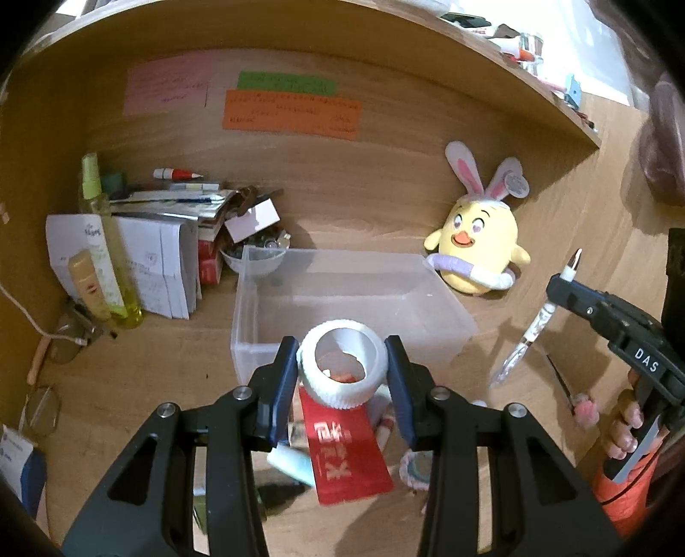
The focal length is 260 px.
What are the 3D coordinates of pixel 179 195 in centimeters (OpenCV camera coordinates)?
(-20.0, -10.0, 26.9)

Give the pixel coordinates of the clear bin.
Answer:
(355, 296)

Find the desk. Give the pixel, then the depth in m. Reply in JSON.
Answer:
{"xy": [385, 206], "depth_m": 0.462}

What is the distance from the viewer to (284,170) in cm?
38.0

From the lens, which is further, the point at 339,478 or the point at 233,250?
the point at 233,250

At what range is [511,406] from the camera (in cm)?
6.6

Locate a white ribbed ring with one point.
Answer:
(341, 363)

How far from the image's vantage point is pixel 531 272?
0.395m

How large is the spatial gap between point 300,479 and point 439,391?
171 millimetres

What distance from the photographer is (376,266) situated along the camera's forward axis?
381mm

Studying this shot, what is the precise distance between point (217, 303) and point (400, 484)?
12.26 inches

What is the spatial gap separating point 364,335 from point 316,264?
0.248 meters

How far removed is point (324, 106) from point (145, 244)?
1.008 feet

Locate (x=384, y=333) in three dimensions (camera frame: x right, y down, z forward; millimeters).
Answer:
(57, 76, 342)

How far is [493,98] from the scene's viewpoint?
295mm

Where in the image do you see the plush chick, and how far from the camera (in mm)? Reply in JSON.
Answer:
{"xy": [478, 240], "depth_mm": 390}

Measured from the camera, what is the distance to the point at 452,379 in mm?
295

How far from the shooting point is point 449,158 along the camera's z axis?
16.46 inches

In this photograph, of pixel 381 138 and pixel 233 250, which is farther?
pixel 381 138

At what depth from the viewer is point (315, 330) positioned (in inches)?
4.40

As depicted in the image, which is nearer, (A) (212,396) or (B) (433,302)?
(A) (212,396)
